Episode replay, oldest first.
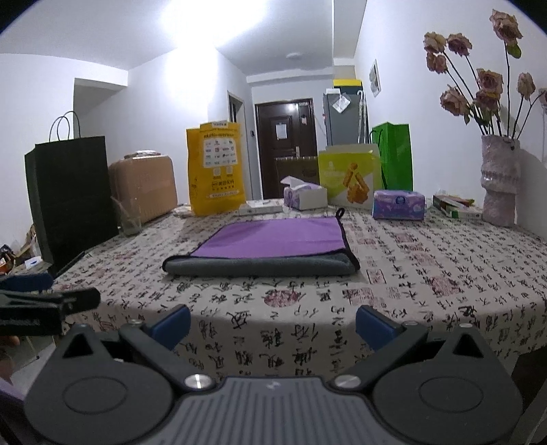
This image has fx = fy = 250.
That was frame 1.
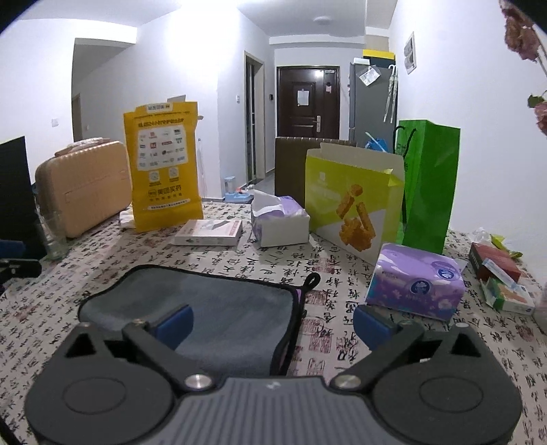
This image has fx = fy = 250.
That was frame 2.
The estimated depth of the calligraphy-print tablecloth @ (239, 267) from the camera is 0.438 m.
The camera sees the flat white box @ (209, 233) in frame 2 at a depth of 0.511 m.
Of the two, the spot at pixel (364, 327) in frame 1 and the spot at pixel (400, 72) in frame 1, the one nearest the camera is the spot at pixel (364, 327) in frame 1.
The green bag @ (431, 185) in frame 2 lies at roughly 0.387 m from the camera.
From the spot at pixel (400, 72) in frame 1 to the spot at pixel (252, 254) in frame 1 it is 1.763 m.
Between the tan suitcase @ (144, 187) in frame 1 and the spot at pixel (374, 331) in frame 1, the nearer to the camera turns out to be the spot at pixel (374, 331) in frame 1.
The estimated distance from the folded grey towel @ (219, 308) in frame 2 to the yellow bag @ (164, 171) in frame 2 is 0.364 m.
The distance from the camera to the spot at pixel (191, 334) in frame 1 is 0.275 m.
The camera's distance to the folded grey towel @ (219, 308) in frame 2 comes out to 0.322 m.
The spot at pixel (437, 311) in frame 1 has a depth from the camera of 0.229 m.
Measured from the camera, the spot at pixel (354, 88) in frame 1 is 2.859 m away.
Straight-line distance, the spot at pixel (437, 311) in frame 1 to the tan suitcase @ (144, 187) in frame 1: 0.861 m.
